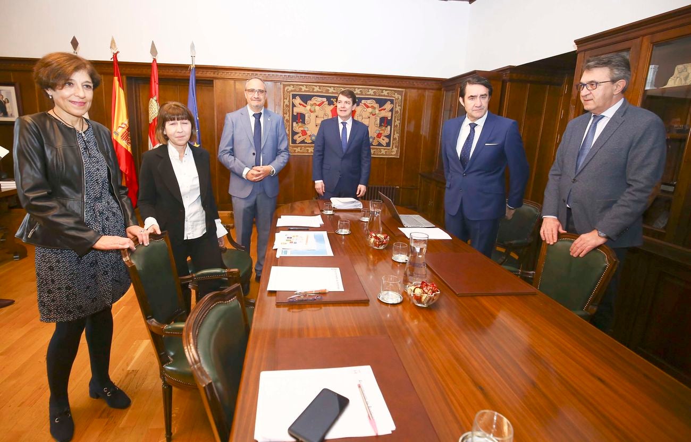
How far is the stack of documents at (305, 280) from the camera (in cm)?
146.3
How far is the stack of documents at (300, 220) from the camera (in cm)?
234.4
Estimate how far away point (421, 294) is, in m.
1.289
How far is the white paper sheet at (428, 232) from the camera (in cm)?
223.2
